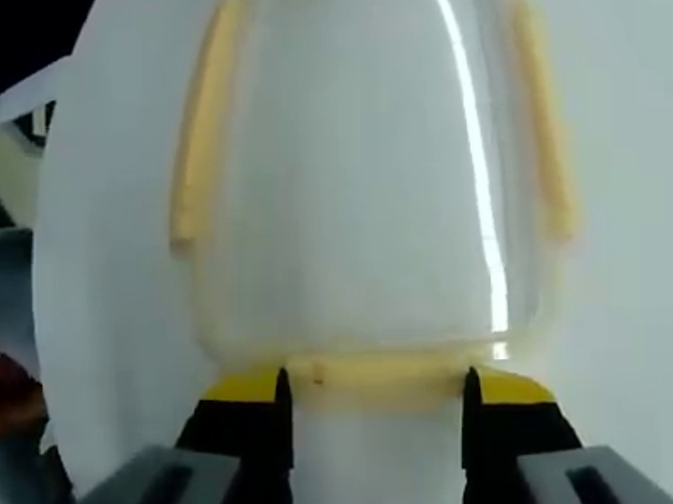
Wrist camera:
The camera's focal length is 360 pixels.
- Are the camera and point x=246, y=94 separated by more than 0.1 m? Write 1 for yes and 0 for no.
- 1
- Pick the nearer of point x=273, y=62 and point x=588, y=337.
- point x=588, y=337
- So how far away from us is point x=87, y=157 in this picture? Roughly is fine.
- 0.14 m
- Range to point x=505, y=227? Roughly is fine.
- 0.12 m
